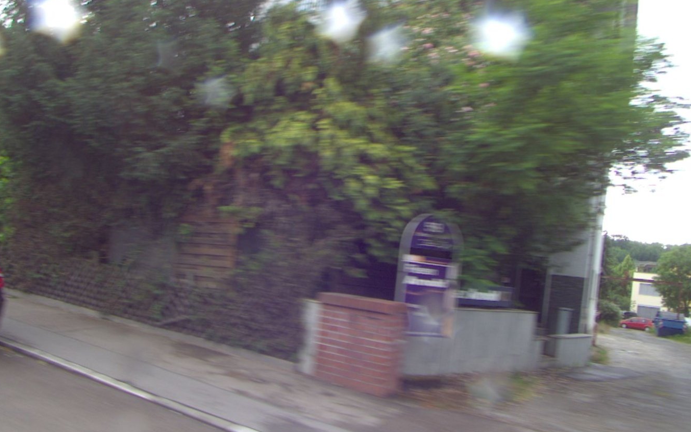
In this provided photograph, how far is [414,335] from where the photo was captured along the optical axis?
7.16 m

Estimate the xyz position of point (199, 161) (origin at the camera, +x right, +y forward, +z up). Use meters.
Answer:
(-2.15, 7.54, 0.77)

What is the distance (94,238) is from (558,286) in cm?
1283

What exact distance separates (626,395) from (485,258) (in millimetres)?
5178

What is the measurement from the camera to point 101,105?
22.9 feet

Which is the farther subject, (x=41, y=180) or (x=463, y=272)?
(x=41, y=180)

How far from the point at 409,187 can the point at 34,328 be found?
563 cm

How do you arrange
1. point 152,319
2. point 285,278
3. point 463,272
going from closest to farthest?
1. point 285,278
2. point 152,319
3. point 463,272

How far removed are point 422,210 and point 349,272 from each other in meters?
1.32

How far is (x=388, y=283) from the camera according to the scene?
27.6 ft

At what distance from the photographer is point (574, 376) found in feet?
40.0

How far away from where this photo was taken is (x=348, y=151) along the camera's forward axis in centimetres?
650

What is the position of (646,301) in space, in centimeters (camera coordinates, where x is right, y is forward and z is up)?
(4573, 8014, -1267)

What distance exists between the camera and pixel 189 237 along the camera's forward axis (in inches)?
296

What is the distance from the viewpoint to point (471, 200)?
7458mm

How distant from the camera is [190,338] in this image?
24.3 ft

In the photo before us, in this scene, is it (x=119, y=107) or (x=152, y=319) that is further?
(x=152, y=319)

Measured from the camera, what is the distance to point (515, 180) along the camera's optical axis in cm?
681

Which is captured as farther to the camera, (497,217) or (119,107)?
(497,217)

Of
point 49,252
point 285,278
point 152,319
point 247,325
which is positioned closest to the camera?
point 285,278

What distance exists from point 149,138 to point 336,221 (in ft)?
10.5

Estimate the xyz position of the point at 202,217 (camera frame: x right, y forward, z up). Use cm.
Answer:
(-218, 776, -2)

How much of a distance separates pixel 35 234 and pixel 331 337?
6.53 m
